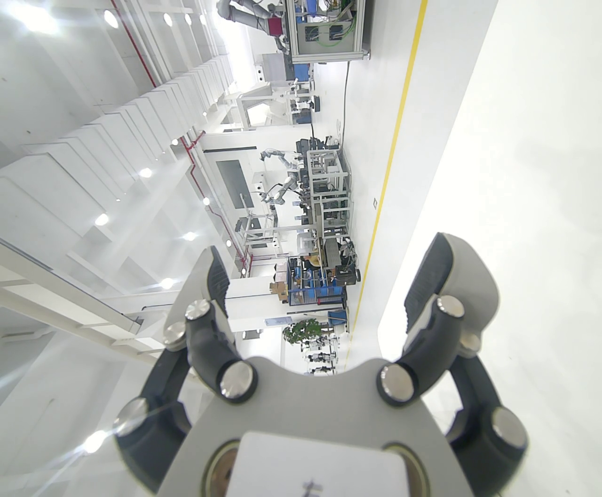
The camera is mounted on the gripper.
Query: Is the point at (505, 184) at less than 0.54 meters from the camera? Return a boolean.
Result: True
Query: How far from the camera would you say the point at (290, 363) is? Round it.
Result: The point at (290, 363) sits 7.1 meters from the camera.
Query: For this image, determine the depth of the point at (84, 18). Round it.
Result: The depth of the point at (84, 18) is 3.4 meters.
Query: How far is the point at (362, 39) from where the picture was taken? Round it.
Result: From where the picture was taken, the point at (362, 39) is about 2.5 meters away.
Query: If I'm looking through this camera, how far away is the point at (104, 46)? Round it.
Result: Seen from the camera, the point at (104, 46) lies at a depth of 3.8 meters.
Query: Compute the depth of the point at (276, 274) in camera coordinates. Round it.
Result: The camera's distance to the point at (276, 274) comes out to 6.0 meters.
